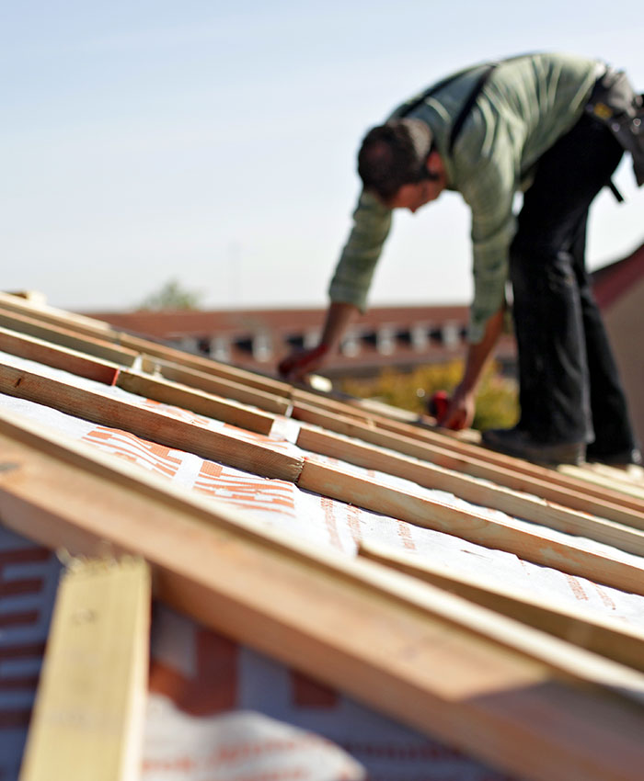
I'd like the distance from the camera to the black work boot @ (x=533, y=447). Give it in meters. Format: JSON Answer: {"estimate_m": 3.30}
From the camera's viewpoint, is the spot at (x=81, y=514) closer in than the dark work trousers @ (x=565, y=302)? Format: JSON Answer: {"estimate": true}
What depth would a depth sensor at the camera report for the green striped shirt @ (x=481, y=166)? Give it in meters. Format: JSON Answer: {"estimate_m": 3.14}
The spot at (x=387, y=660) vs the spot at (x=559, y=175): is the first one farther from the camera? Format: JSON Answer: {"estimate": false}
How far away from the viewer does the spot at (x=488, y=181) sit? Give it in meters. Format: JSON Answer: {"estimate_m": 3.14}
What's the length of the vector from the green striped shirt @ (x=481, y=166) to the spot at (x=387, y=660)? Give it in meters. Format: JSON Answer: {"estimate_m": 1.72}
How far is it from the dark work trousers @ (x=565, y=302) over to the black work boot @ (x=533, y=447)? Give it in meters. Format: JSON Answer: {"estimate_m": 0.41}
